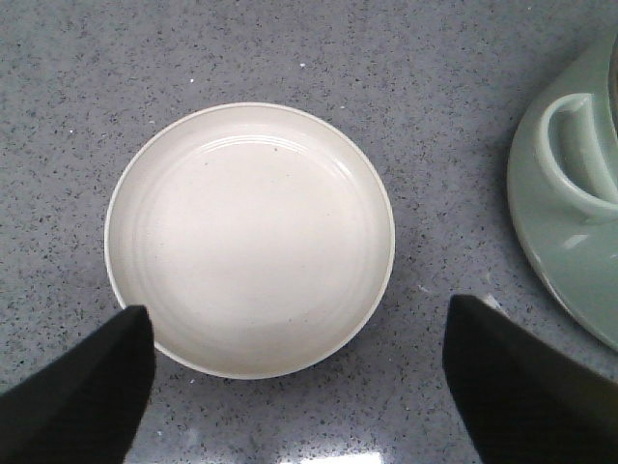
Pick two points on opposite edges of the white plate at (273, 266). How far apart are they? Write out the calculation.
Actual size ~ 19.8 cm
Edge pixels: (160, 132), (341, 347)
Size in the image = sqrt((341 - 160)**2 + (347 - 132)**2) = 281 px
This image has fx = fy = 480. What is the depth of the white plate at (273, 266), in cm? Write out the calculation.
Depth = focal length * actual size / size in the image = 480 * 19.8 / 281 = 33.8 cm
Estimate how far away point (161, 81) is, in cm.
39.8
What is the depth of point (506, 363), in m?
0.092
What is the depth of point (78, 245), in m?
0.346
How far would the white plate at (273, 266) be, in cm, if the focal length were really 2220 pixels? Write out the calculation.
Depth = focal length * actual size / size in the image = 2220 * 19.8 / 281 = 156.4 cm
